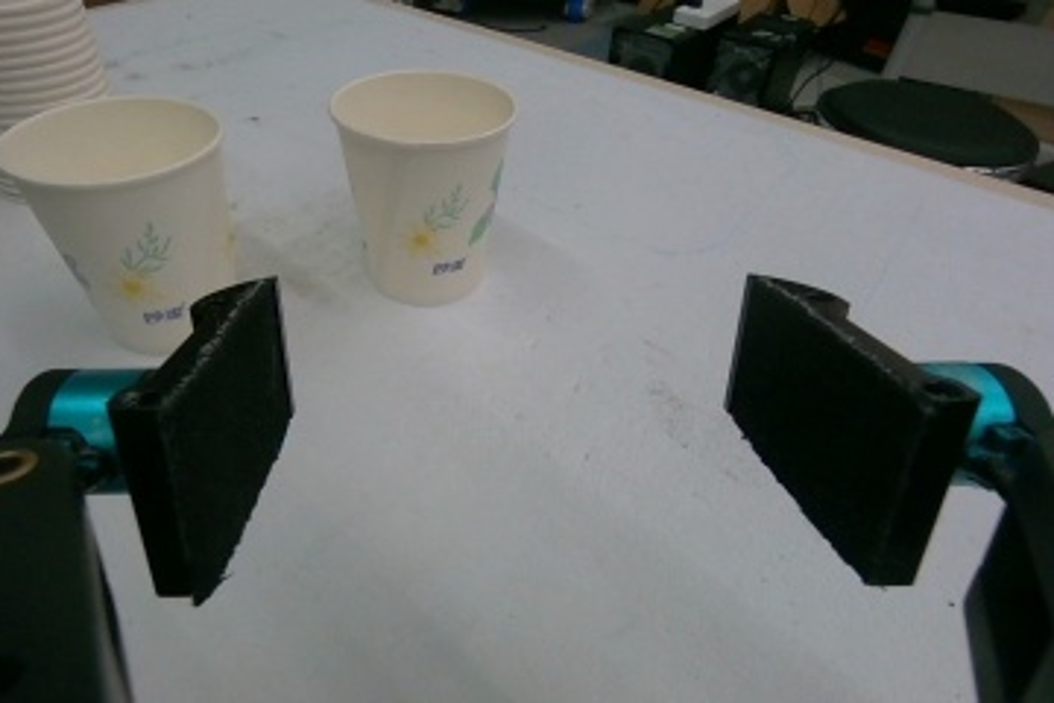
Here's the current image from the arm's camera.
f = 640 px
the cup near (423,121) estimated length = 0.099 m.
camera depth of the cup near (423,121) = 0.277 m.
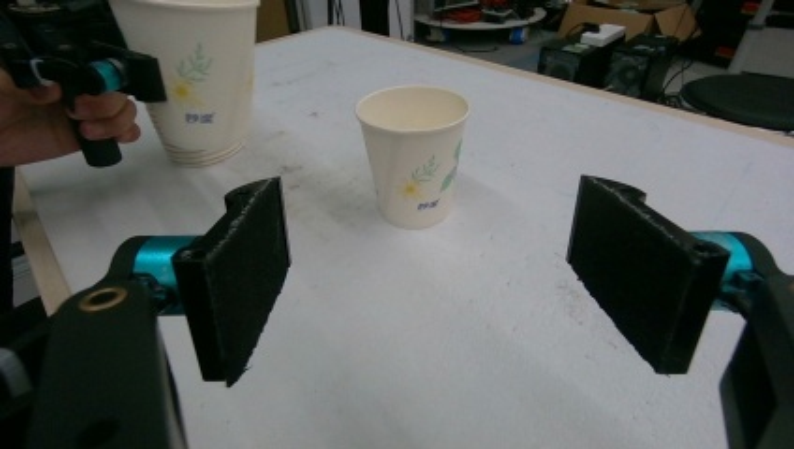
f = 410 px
camera depth of the cup near (412,116) = 0.289 m.
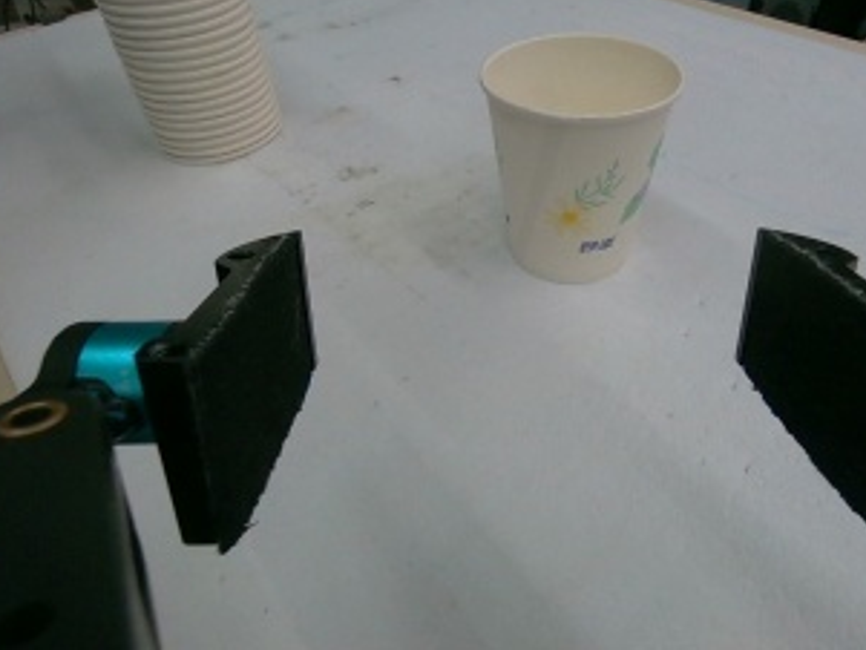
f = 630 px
camera depth of the cup near (582,87) = 0.256 m.
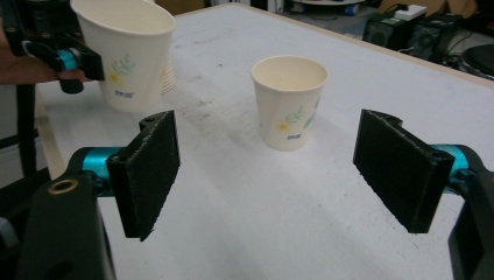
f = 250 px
camera depth of the cup near (289,76) = 0.272 m.
